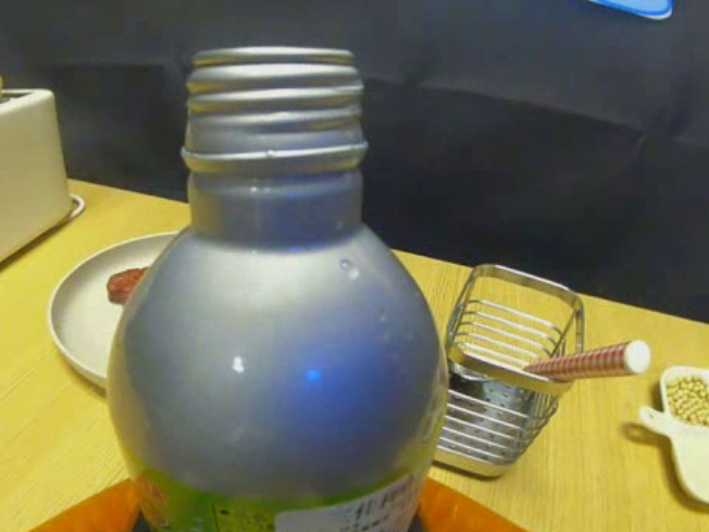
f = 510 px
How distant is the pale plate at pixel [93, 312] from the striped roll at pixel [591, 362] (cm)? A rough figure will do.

34 cm

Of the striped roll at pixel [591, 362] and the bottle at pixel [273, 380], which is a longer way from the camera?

the striped roll

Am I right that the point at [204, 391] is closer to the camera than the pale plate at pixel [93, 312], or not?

yes

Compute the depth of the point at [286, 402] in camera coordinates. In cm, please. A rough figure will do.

7 cm

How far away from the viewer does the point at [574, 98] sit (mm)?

498 mm

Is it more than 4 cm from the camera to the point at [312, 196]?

yes

